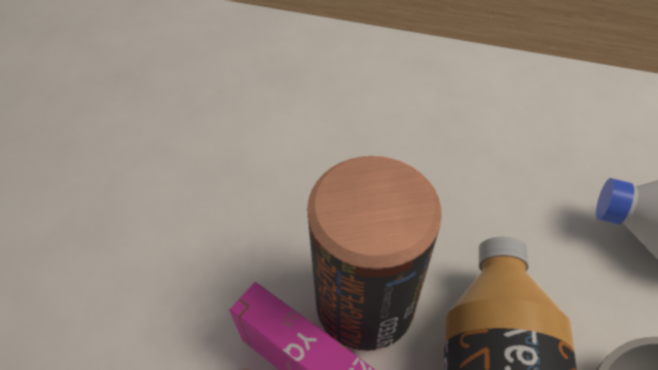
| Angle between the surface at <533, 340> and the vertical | 83 degrees |
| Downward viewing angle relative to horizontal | 54 degrees |
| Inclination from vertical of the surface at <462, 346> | 34 degrees |
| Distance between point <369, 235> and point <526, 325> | 10.1cm |
